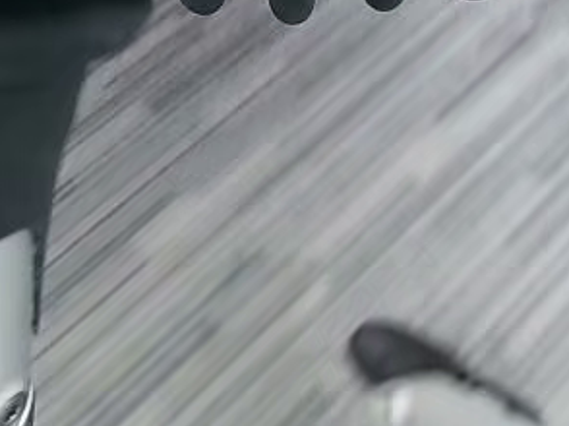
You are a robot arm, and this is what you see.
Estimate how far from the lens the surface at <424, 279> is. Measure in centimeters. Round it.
63 cm
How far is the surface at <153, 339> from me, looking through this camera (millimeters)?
609 mm
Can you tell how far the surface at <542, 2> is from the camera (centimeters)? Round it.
69 cm
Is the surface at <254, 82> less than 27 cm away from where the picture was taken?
No
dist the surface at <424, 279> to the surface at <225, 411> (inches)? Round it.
9 in
